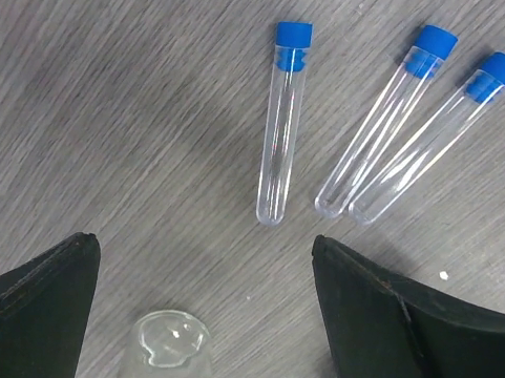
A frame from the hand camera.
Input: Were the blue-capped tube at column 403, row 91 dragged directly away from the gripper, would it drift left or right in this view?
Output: right
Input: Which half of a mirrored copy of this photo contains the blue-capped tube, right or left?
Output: left
